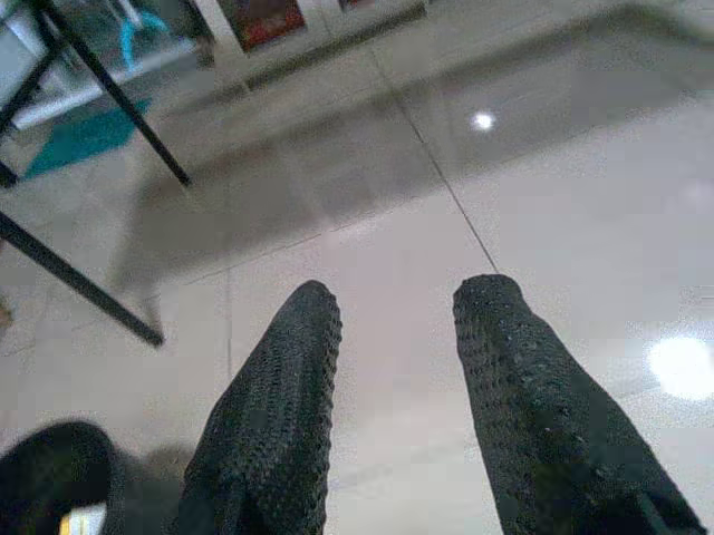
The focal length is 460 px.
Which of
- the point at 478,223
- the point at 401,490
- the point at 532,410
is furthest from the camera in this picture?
the point at 478,223

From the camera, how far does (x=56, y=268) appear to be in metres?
0.758

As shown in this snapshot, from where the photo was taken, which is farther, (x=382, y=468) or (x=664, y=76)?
(x=664, y=76)

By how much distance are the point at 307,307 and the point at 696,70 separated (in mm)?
1239

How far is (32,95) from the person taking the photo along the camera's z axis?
831 millimetres

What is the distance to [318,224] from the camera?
103.6 centimetres

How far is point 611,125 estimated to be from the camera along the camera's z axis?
952mm

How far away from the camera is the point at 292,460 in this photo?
58 mm

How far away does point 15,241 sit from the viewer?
2.301 feet

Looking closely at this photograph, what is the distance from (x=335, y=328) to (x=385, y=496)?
0.659 m

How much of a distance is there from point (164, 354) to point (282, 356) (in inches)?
38.36

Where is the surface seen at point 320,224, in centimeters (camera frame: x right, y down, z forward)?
(-9.0, -9.9, 103.3)

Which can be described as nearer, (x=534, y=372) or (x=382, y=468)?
(x=534, y=372)

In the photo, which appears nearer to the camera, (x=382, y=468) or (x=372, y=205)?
(x=382, y=468)

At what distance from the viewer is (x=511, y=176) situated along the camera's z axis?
0.953 metres

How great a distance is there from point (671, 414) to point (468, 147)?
669mm

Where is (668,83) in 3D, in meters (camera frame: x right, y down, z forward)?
(0.678, -0.406, 0.973)

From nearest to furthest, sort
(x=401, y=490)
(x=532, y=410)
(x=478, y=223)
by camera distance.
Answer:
(x=532, y=410), (x=401, y=490), (x=478, y=223)

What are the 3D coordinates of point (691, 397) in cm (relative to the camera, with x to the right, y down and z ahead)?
(45.9, 18.0, 61.5)

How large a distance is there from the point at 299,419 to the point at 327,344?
0.72 inches

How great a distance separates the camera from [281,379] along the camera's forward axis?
66mm

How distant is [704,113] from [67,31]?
1351mm

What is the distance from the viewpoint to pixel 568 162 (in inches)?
36.67
